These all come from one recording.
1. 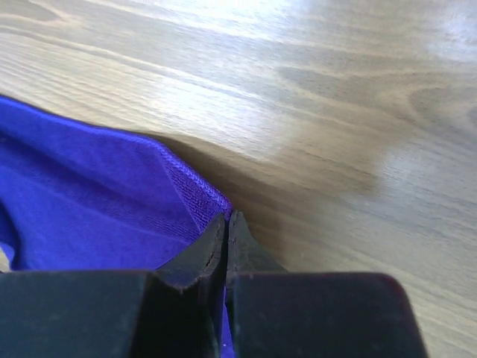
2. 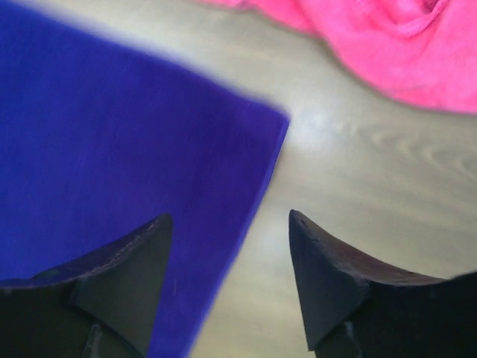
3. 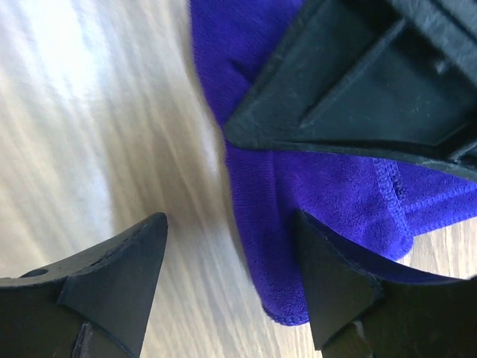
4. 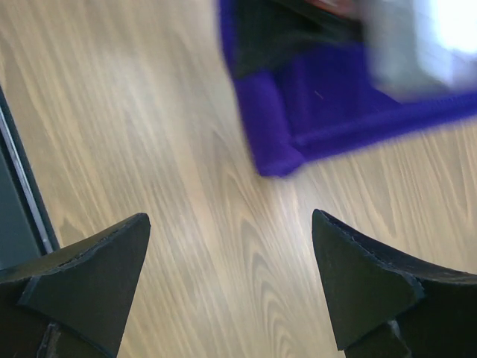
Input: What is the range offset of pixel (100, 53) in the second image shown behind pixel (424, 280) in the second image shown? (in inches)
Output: approximately 8 inches
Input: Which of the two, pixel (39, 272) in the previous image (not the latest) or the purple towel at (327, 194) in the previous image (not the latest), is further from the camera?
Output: the purple towel at (327, 194) in the previous image (not the latest)
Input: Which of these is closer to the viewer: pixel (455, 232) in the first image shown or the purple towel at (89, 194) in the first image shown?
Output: pixel (455, 232) in the first image shown
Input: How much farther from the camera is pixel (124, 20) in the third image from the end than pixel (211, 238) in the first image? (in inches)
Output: 6 inches
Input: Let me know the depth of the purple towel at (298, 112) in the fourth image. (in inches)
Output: approximately 11 inches
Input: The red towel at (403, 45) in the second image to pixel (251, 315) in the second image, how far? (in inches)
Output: approximately 11 inches
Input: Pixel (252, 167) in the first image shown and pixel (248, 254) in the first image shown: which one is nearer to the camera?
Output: pixel (248, 254) in the first image shown
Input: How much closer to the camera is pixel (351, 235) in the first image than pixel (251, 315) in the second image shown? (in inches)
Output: 5 inches
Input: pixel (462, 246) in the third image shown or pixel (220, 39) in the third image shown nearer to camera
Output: pixel (220, 39) in the third image shown
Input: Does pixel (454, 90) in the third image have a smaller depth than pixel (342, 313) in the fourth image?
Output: yes
